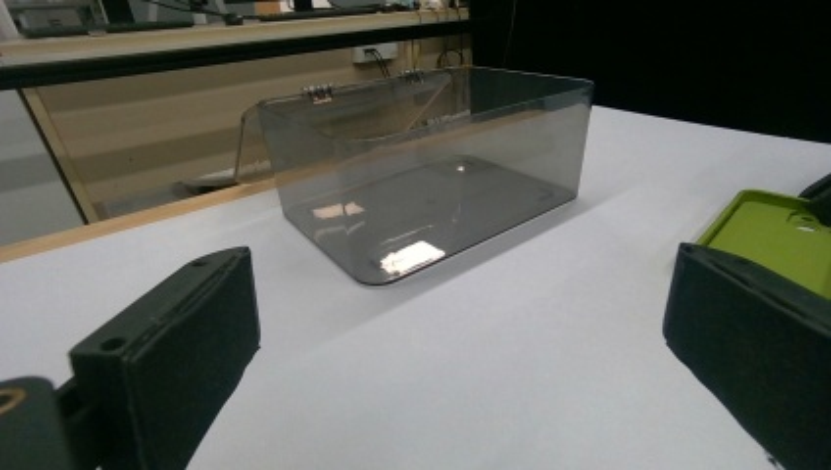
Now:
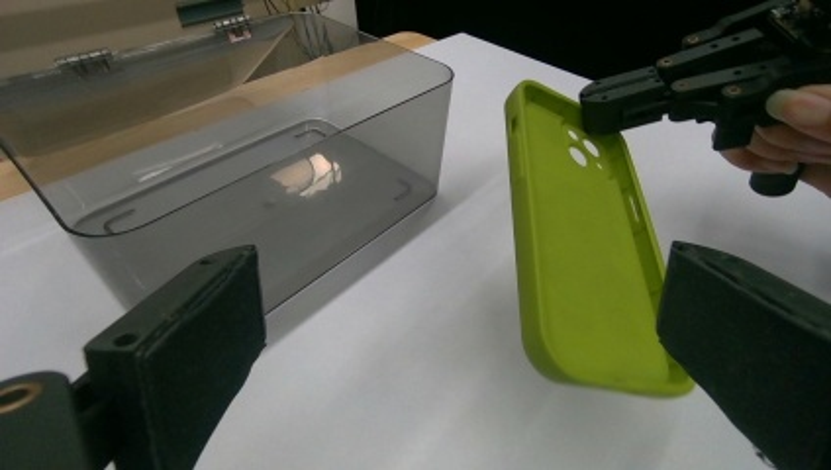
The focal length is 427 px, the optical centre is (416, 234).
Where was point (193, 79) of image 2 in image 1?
[380, 111]
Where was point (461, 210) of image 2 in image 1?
[602, 208]
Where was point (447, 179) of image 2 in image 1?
[585, 189]
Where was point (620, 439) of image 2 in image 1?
hidden
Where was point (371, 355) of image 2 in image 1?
[531, 292]
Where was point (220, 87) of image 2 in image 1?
[397, 119]
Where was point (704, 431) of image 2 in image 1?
out of view
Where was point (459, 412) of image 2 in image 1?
[623, 334]
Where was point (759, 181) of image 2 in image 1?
out of view
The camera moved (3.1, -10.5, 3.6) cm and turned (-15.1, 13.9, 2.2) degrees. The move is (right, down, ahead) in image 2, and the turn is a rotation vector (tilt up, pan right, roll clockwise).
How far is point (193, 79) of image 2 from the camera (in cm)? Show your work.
In image 1: (380, 111)
Lens distortion: small
With the camera's turn undone = (380, 111) rotated by (15.1, -13.9, -2.2) degrees = (251, -33)
Parallax in y = -33 - 79 = -112 px
Pixels from centre = -33 - 234 = -267 px
Depth = (focal length × move down - pixels from centre × move ahead) / parallax = (427 × (-10.5) - (-267) × 3.6) / (-112) = (-4483.5 - (-961.2)) / (-112) = -3522.3 / (-112) = 31.4 cm
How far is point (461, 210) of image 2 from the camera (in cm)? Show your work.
In image 1: (602, 208)
Lens distortion: small
With the camera's turn undone = (602, 208) rotated by (15.1, -13.9, -2.2) degrees = (491, 91)
Parallax in y = 91 - 210 = -119 px
Pixels from centre = 91 - 234 = -143 px
Depth = (focal length × move down - pixels from centre × move ahead) / parallax = (427 × (-10.5) - (-143) × 3.6) / (-119) = (-4483.5 - (-514.8)) / (-119) = -3968.7 / (-119) = 33.4 cm
